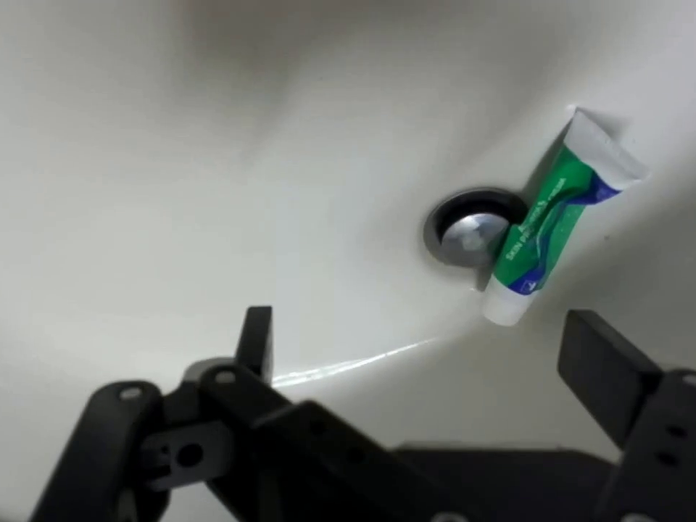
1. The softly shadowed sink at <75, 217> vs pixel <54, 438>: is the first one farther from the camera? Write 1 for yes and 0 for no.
0
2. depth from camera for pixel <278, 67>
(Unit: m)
0.206 m
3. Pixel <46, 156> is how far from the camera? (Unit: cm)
21.6 cm
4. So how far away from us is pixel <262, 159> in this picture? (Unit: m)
0.236 m
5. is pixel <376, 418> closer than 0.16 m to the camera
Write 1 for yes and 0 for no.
0
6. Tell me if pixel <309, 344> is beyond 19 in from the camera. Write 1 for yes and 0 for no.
0
